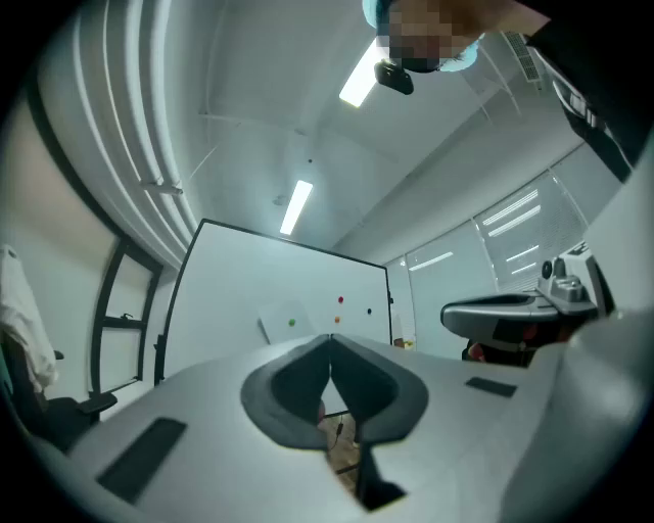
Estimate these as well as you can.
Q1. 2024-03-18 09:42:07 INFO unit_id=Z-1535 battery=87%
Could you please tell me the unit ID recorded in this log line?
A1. The unit ID recorded in the log line is Z-1535.

Q2. Find the depth of the spot at (312, 170). Report lengths in m. Tell me briefly.
A2. 2.2m from the camera.

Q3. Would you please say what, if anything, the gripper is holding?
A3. The gripper does not appear to be holding anything.

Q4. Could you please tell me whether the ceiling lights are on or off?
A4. The ceiling lights are on.

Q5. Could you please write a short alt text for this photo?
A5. A fisheye view from a gripper with dark jaws, looking up at a whiteboard with colourful round magnets in a white room with bright ceiling lights.

Q6. How far back from the lens is the paper @ (278, 326)? Report lengths in m. Tell me briefly.
A6. Estimated at 0.6m.

Q7. In this image, is the spot at (448, 208) over 0.9m away from the camera?
A7. Yes.

